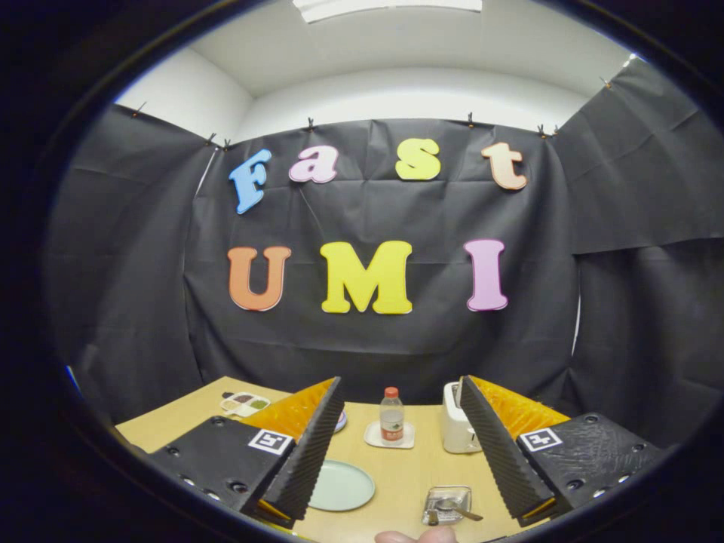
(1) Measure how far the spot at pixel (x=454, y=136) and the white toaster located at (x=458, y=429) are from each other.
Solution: 126.6 cm
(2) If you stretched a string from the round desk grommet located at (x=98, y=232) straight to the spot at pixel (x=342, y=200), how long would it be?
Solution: not visible
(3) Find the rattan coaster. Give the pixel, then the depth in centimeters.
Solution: not in this picture
